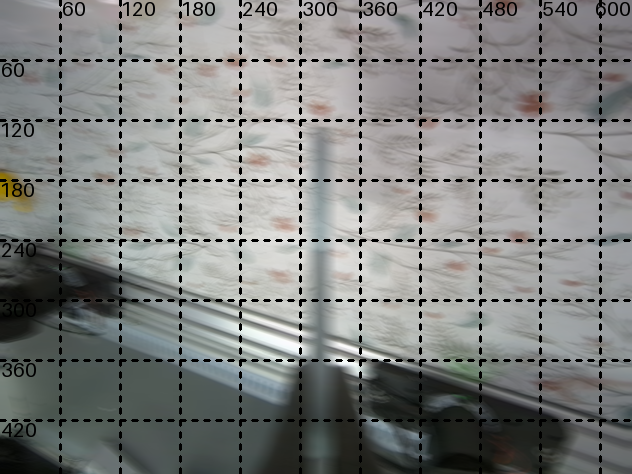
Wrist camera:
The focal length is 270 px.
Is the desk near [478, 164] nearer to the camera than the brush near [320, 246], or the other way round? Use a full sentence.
Depth-wise, of the brush near [320, 246] and the desk near [478, 164], the nearer is the brush.
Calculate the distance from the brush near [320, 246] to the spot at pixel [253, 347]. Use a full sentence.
The brush near [320, 246] and the spot at pixel [253, 347] sit about 0.296 metres from each other.
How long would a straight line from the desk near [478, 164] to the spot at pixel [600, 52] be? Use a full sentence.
distance from the desk near [478, 164] to the spot at pixel [600, 52] is roughly 0.103 metres
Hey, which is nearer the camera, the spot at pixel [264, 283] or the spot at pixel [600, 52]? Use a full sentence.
In this photo, of the spot at pixel [264, 283] and the spot at pixel [600, 52], the one closer to the camera is the spot at pixel [600, 52].
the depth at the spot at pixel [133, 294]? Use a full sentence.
Seen from the camera, the spot at pixel [133, 294] lies at a depth of 0.428 metres.
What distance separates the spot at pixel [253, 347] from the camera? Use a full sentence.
Relative to the camera, the spot at pixel [253, 347] sits at a depth of 0.378 metres.
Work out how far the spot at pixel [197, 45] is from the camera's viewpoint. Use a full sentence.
From the lens, the spot at pixel [197, 45] is about 0.284 metres away.
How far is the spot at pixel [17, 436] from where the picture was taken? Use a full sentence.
Looking through the camera, the spot at pixel [17, 436] is about 0.736 metres away.
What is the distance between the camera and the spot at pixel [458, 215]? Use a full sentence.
The depth at the spot at pixel [458, 215] is 0.247 metres.
